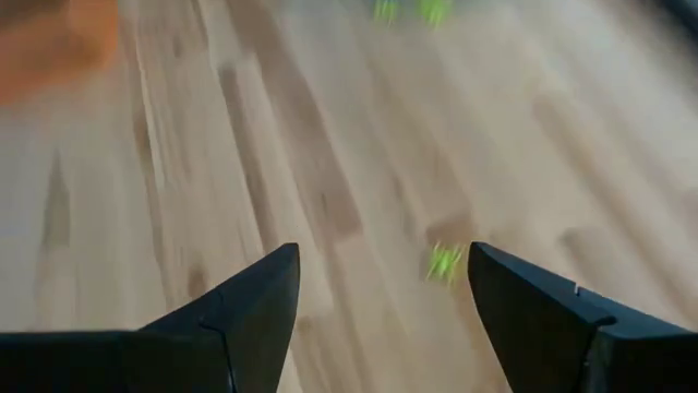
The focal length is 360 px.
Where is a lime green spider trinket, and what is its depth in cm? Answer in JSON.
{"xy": [444, 260], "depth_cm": 27.8}
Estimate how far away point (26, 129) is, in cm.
39.6
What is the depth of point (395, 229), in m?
0.29
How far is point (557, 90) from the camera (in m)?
0.31
